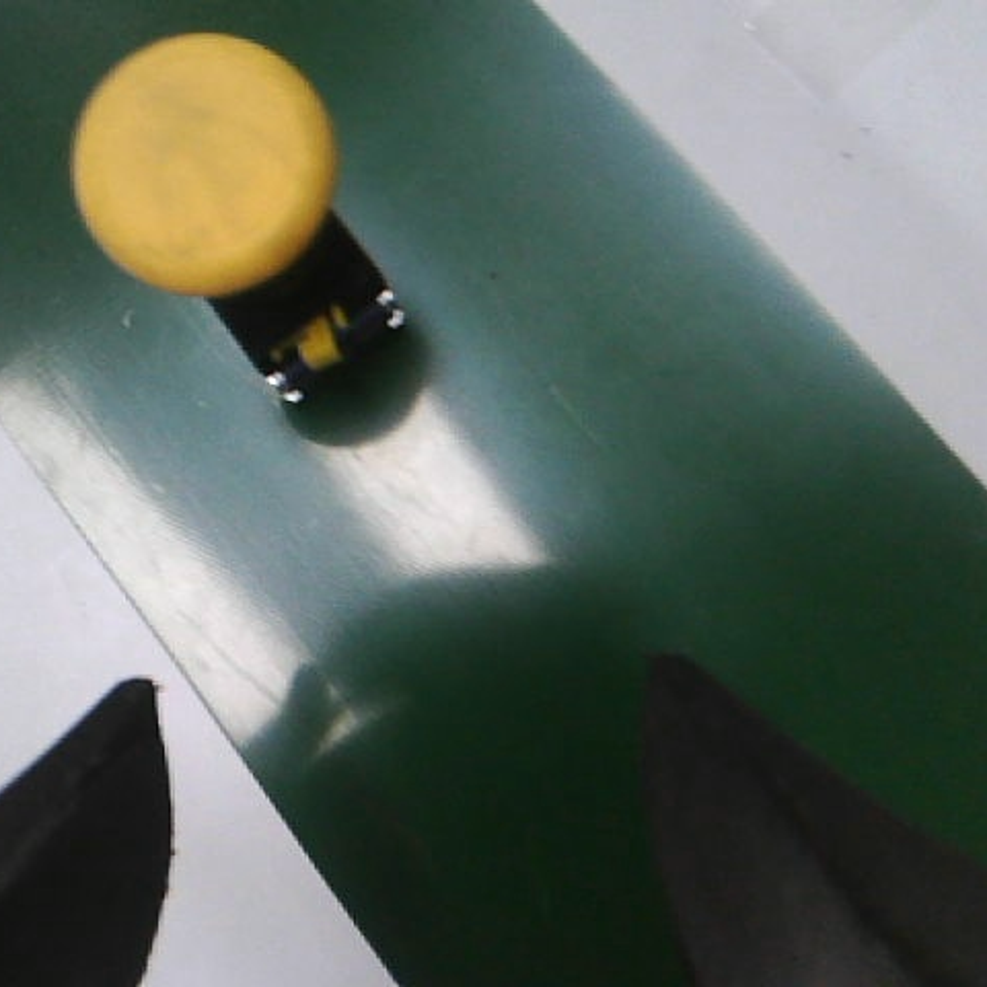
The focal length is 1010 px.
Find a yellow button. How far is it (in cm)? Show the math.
Location: (204, 142)
Edges: (72, 164), (336, 164)
Apparent span = 336 - 72 = 264 px
Actual span ≈ 3.7 cm
Distance from the camera = focal length × actual span / apparent span = 1010 × 3.7 / 264 = 14.2 cm
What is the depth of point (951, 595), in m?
0.19
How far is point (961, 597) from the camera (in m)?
0.19
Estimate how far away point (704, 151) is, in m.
0.28
